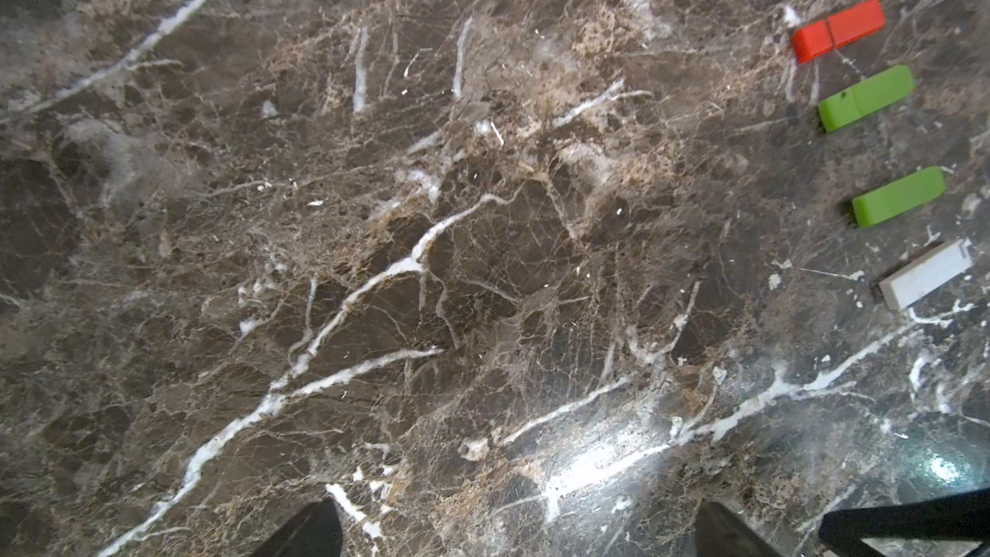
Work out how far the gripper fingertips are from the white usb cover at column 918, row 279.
About 29.0cm
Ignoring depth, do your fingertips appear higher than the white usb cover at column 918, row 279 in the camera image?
No
